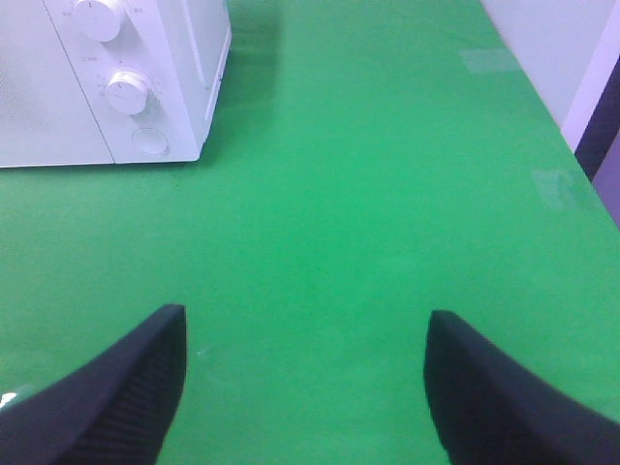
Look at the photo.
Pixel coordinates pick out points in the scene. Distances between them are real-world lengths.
Distance (point [403, 397], point [14, 345]): 12.4in
Distance (point [36, 166], point [538, 115]): 22.7in
Distance (point [307, 151], point [205, 448]): 12.6in
depth gap point [14, 345] vs point [205, 448]: 2.5in
measured depth of point [406, 351]: 14.9in
point [36, 166] camera range: 21.8in
